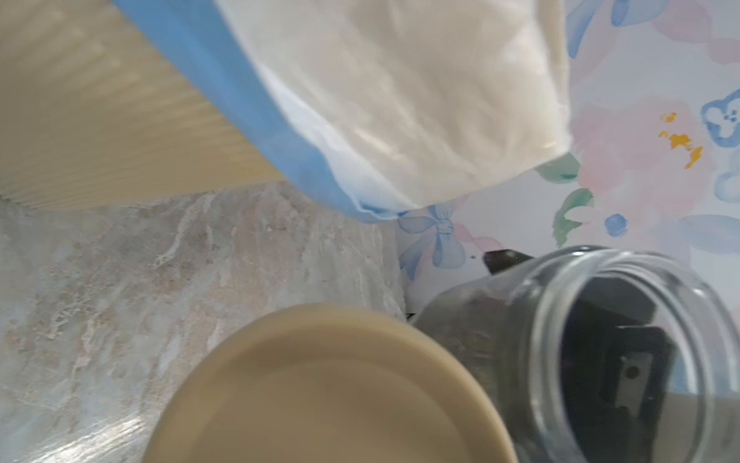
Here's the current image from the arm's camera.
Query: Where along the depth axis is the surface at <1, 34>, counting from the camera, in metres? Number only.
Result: 0.111
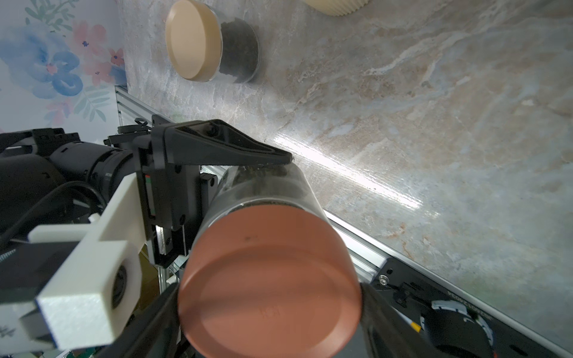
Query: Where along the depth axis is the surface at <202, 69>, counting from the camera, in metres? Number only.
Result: 0.252
